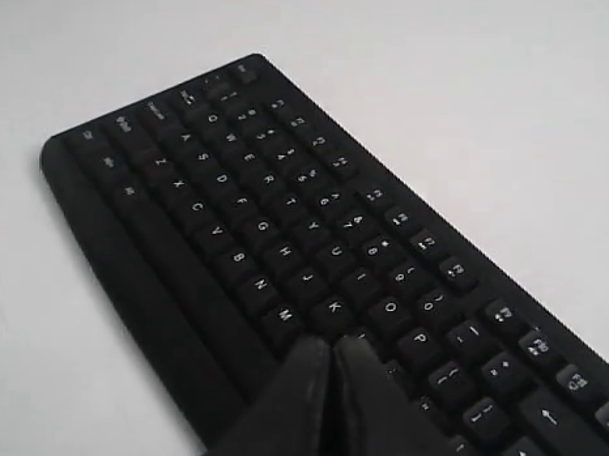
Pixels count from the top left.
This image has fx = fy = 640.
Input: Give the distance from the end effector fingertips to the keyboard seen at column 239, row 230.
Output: roughly 7.3 inches
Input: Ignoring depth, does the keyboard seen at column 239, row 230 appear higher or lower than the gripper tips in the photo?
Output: higher
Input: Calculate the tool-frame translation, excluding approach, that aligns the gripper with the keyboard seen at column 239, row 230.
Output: 1.5 inches left / 1.0 inches down
